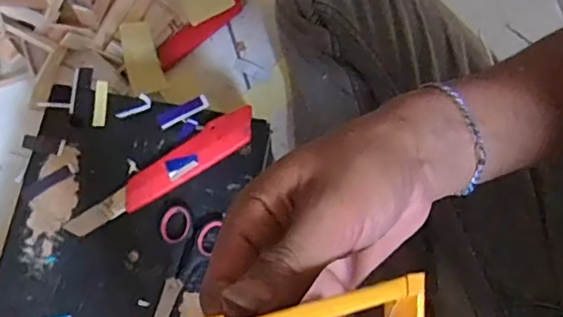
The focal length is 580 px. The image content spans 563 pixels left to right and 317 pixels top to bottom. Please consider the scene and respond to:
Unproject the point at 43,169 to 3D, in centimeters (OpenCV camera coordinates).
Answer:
(-20.9, 1.0, 50.6)

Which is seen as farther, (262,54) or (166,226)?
(262,54)

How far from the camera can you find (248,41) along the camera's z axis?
682 mm

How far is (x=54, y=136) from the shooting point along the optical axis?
514 millimetres

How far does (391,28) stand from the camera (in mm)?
534

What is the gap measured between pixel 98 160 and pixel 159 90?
0.167 meters

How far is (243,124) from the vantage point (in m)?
0.502

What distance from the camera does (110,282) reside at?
48.1 centimetres

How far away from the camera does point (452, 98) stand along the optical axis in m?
0.294

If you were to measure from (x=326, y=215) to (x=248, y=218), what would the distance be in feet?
0.108

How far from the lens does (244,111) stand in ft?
1.672

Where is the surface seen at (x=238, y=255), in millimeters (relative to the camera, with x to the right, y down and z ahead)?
(-17, 38, 225)

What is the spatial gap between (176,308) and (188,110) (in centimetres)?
17.3

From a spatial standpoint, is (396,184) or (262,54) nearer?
(396,184)

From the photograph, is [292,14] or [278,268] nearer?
[278,268]

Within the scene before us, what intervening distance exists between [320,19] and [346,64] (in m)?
0.051

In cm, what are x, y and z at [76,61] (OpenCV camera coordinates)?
(-23.3, -11.0, 65.5)

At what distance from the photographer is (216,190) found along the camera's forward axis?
500 mm

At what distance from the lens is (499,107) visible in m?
0.313

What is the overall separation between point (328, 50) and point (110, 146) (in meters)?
0.226

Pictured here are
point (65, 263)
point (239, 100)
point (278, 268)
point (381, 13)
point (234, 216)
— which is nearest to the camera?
point (278, 268)

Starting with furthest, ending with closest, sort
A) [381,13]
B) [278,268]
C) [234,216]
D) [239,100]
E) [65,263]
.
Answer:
[239,100], [381,13], [65,263], [234,216], [278,268]
